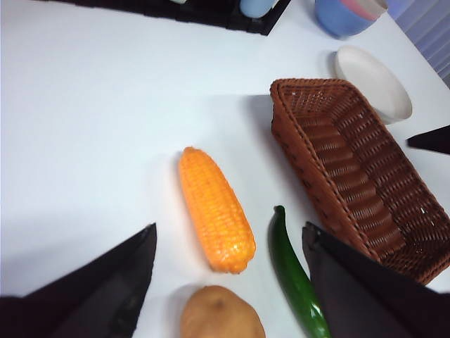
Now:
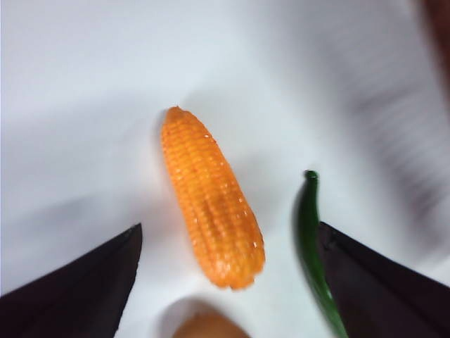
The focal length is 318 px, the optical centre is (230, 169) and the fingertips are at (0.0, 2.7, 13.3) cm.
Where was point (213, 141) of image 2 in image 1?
[218, 168]
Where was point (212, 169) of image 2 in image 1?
[220, 183]
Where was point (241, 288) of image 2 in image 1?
[237, 270]
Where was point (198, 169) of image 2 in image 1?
[210, 182]
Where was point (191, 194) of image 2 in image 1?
[205, 199]
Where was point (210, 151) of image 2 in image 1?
[218, 172]
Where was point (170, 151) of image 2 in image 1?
[189, 170]
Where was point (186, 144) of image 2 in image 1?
[202, 166]
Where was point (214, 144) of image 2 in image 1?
[219, 170]
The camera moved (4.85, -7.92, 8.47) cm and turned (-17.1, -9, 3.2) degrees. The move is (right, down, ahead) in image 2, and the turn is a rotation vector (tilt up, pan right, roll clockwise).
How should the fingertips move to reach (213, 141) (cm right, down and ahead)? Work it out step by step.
In image 1: (218, 168)
Lens distortion: small
Corrected for the turn = (218, 168) rotated by (17.1, 9, -3.2) degrees = (266, 69)
Parallax in y = 69 − 141 = -72 px
Pixels from centre = 69 − 169 = -100 px
Depth = (focal length × move down − pixels from centre × move ahead) ÷ parallax = (318 × (-7.92) − (-100) × 8.47) ÷ (-72) = (-2518.56 − (-847)) ÷ (-72) = -1671.56 ÷ (-72) = 23.2 cm
Right of the camera = (x − centre x) × depth ÷ focal length = (213 − 230) × 23.2 ÷ 318 = -1.2 cm
Down from the camera = (y − centre y) × depth ÷ focal length = (141 − 169) × 23.2 ÷ 318 = -2.0 cm
From the fingertips = (right, down, depth) − fingertips = (-1.2, -2.0, 23.2) − (0.0, 2.7, 13.3) = (-1.2, -4.7, 9.9) cm
Would the fingertips close on that exact spot? no
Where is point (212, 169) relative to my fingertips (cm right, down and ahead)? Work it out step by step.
In image 1: (220, 183)
Lens distortion: small
Corrected for the turn = (220, 183) rotated by (17.1, 9, -3.2) degrees = (269, 85)
Parallax in y = 85 − 169 = -84 px
Pixels from centre = 85 − 169 = -84 px
Depth = (focal length × move down − pixels from centre × move ahead) ÷ parallax = (318 × (-7.92) − (-84) × 8.47) ÷ (-84) = (-2518.56 − (-711.48)) ÷ (-84) = -1807.08 ÷ (-84) = 21.5 cm
Right of the camera = (x − centre x) × depth ÷ focal length = (212 − 230) × 21.5 ÷ 318 = -1.2 cm
Down from the camera = (y − centre y) × depth ÷ focal length = (169 − 169) × 21.5 ÷ 318 = 0.0 cm
From the fingertips = (right, down, depth) − fingertips = (-1.2, 0.0, 21.5) − (0.0, 2.7, 13.3) = (-1.2, -2.7, 8.2) cm
Would the fingertips close on that exact spot? no
